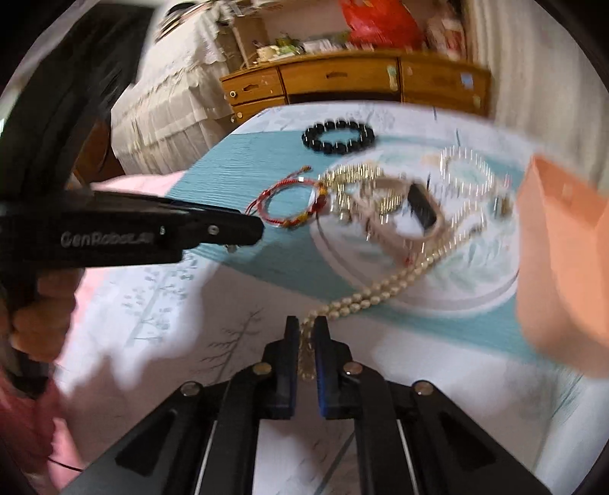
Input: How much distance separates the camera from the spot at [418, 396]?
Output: 0.064 m
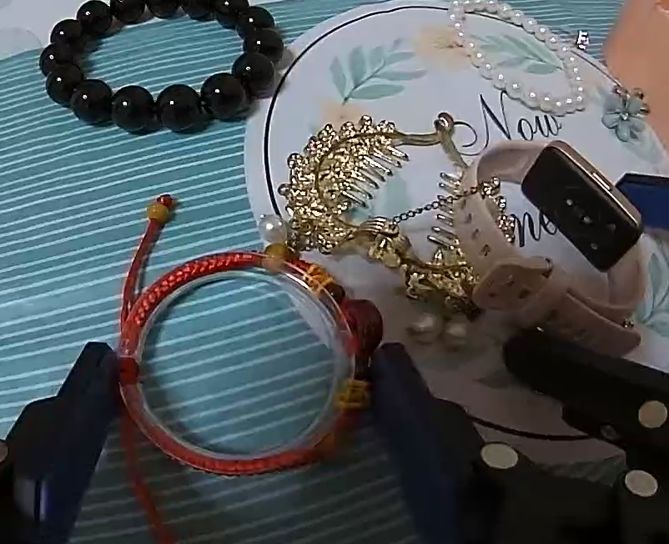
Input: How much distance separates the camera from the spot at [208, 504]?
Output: 0.112 m
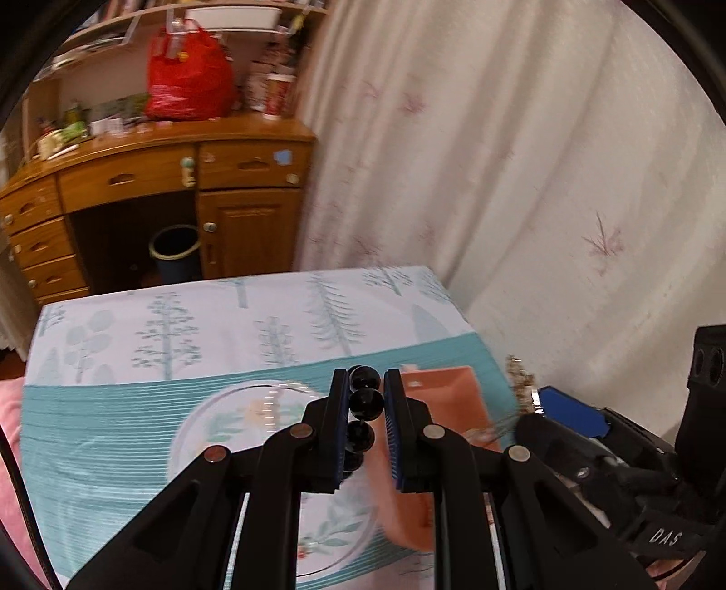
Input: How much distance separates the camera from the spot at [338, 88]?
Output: 0.604 m
